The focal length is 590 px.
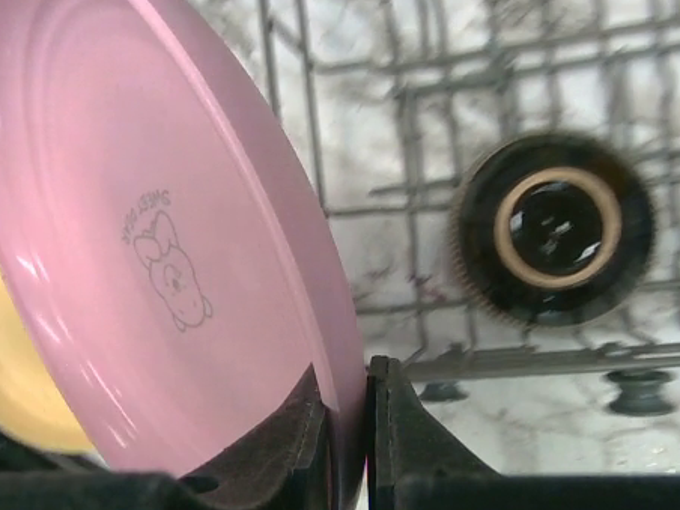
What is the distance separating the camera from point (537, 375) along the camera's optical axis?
1.086ft

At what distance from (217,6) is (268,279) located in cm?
29.2

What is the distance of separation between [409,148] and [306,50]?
90 millimetres

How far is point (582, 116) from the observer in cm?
32.5

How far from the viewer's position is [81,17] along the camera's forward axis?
162mm

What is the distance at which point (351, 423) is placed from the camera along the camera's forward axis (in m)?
0.11

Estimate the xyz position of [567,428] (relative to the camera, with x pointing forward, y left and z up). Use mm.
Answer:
(326, -132, -100)

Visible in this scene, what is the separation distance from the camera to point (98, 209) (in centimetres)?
20.4

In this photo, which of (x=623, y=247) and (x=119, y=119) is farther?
(x=623, y=247)

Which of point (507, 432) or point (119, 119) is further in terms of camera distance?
point (507, 432)

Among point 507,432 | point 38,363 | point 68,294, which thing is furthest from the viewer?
point 38,363

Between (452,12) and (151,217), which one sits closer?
(151,217)

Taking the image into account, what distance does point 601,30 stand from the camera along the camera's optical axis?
0.32 metres

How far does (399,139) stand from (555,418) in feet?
0.62

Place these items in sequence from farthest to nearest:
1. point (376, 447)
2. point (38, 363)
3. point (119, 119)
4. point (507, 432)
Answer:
point (38, 363) → point (507, 432) → point (119, 119) → point (376, 447)

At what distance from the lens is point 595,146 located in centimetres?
27.7

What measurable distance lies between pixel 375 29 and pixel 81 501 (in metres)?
0.36

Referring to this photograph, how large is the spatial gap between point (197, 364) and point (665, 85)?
0.28m

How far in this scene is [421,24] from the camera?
1.153 feet

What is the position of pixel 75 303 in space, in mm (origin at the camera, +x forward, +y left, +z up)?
(231, 100, -19)

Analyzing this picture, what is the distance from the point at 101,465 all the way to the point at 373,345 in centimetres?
21.6

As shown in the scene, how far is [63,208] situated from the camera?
0.21m

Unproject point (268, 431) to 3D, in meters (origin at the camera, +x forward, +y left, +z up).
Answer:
(0.098, 0.012, -0.029)
